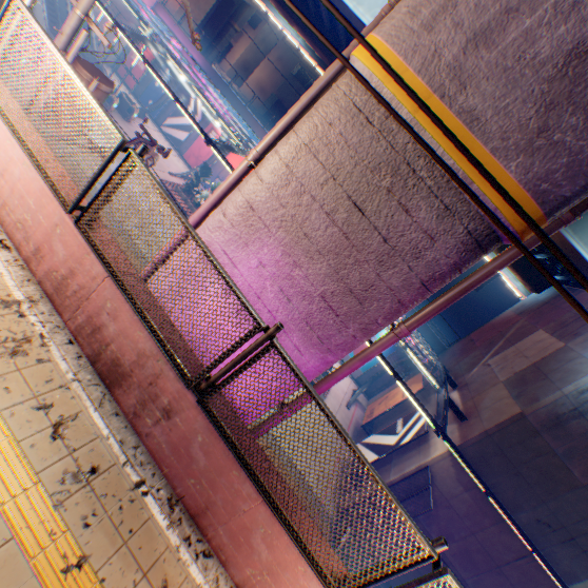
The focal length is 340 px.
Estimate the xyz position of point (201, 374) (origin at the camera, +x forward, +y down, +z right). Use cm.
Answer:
(364, 86, -99)

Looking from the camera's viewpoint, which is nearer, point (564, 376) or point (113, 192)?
point (113, 192)

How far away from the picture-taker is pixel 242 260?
5.16 metres

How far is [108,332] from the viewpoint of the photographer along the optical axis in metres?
4.02

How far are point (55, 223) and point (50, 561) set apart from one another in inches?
135

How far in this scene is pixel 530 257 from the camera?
215cm

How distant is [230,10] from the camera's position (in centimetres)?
3585

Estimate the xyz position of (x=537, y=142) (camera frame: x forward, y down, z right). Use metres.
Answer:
(3.72, -1.69, 2.72)

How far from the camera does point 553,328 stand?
16.4 m

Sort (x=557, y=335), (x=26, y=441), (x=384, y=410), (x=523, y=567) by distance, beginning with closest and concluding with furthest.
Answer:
1. (x=26, y=441)
2. (x=523, y=567)
3. (x=557, y=335)
4. (x=384, y=410)

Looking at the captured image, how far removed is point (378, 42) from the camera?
4149 millimetres

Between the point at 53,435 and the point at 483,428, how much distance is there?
14475 millimetres

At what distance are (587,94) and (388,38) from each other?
2.28m

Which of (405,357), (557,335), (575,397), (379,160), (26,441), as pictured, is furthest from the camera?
(405,357)

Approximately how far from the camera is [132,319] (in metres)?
3.88

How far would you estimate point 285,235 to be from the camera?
16.0 ft

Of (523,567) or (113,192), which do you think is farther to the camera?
(523,567)

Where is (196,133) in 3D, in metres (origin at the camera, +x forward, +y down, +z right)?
(28.97, -14.06, -8.49)

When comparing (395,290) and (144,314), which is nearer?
(144,314)

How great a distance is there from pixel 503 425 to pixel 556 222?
37.1ft

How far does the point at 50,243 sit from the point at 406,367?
2513 cm

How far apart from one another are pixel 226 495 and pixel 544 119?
542cm

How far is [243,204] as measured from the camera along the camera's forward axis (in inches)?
199
